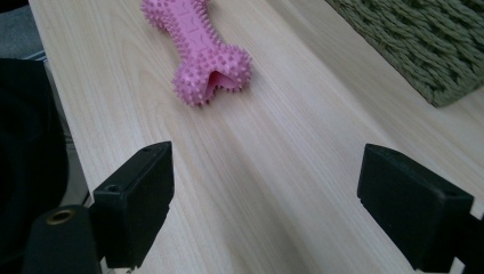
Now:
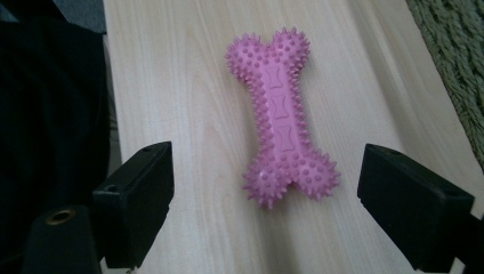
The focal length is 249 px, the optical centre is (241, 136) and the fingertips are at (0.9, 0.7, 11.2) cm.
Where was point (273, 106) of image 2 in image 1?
[184, 25]
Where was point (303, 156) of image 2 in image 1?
[216, 50]
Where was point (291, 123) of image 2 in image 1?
[201, 32]
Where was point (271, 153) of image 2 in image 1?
[190, 56]
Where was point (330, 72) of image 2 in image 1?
[233, 9]
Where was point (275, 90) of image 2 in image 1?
[184, 15]
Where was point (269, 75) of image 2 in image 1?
[177, 8]
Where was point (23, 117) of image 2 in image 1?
out of view
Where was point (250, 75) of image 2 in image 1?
[163, 15]
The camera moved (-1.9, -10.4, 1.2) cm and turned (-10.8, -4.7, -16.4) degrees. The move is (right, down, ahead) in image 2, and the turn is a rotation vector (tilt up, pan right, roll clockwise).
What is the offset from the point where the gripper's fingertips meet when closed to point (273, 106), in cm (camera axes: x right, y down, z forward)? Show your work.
Match in image 1: (184, 25)
Lens distortion: small
Corrected for the turn = (184, 25) rotated by (10.8, 4.7, 16.4) degrees = (244, -45)
Disparity in y = -45 - 106 = -151 px
Pixels from centre = -45 - 136 = -181 px
Depth = (focal length * move down - pixels from centre * move ahead) / disparity = (249 * (-10.4) - (-181) * 1.2) / (-151) = (-2589.6 - (-217.2)) / (-151) = -2372.4 / (-151) = 15.7 cm
Right of the camera = (x - centre x) * depth / focal length = (273 - 241) * 15.7 / 249 = 2.0 cm
Down from the camera = (y - centre y) * depth / focal length = (106 - 136) * 15.7 / 249 = -1.9 cm
From the fingertips = (right, down, depth) - fingertips = (2.0, -1.9, 15.7) - (0.9, 0.7, 11.2) = (1.1, -2.6, 4.5) cm
Would the fingertips close on that exact spot? no
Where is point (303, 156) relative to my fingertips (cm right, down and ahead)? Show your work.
Match in image 1: (216, 50)
Lens distortion: small
Corrected for the turn = (216, 50) rotated by (10.8, 4.7, 16.4) degrees = (270, -7)
Disparity in y = -7 - 156 = -163 px
Pixels from centre = -7 - 136 = -143 px
Depth = (focal length * move down - pixels from centre * move ahead) / disparity = (249 * (-10.4) - (-143) * 1.2) / (-163) = (-2589.6 - (-171.6)) / (-163) = -2418 / (-163) = 14.8 cm
Right of the camera = (x - centre x) * depth / focal length = (303 - 241) * 14.8 / 249 = 3.7 cm
Down from the camera = (y - centre y) * depth / focal length = (156 - 136) * 14.8 / 249 = 1.2 cm
From the fingertips = (right, down, depth) - fingertips = (3.7, 1.2, 14.8) - (0.9, 0.7, 11.2) = (2.8, 0.5, 3.6) cm
Would the fingertips close on that exact spot? no
